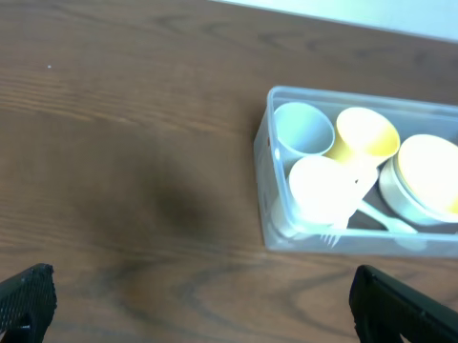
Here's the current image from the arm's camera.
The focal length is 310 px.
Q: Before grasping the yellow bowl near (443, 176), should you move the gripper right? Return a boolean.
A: true
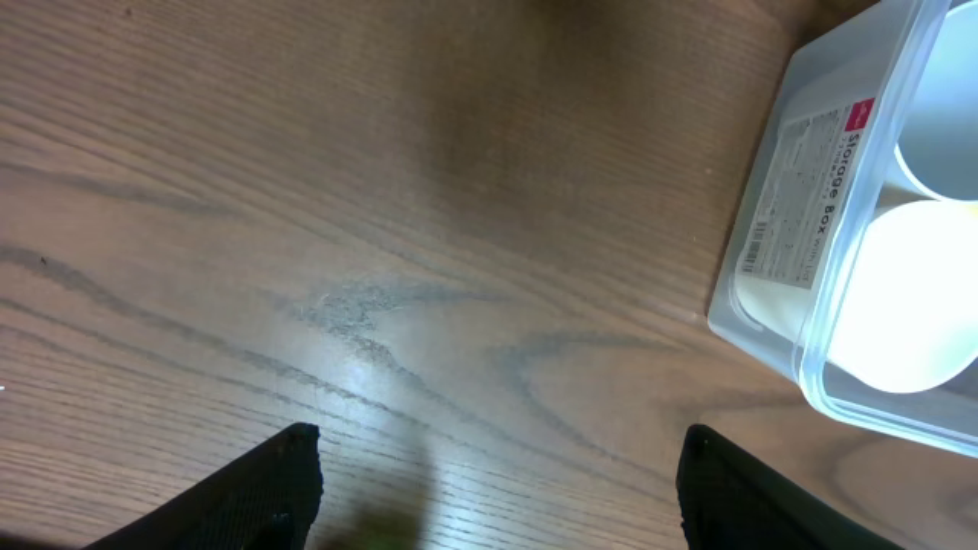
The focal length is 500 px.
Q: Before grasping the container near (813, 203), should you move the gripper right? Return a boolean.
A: true
